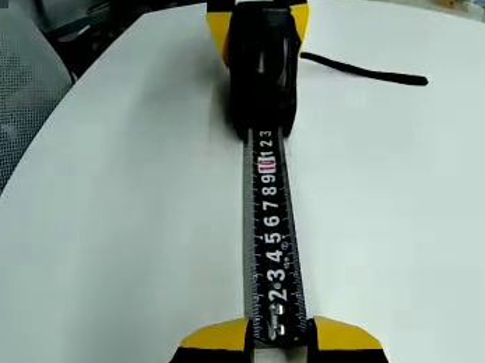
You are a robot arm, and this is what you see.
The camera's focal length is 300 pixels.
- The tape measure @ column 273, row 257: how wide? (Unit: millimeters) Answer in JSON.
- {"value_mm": 24}
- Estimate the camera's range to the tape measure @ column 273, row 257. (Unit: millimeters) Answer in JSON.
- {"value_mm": 137}
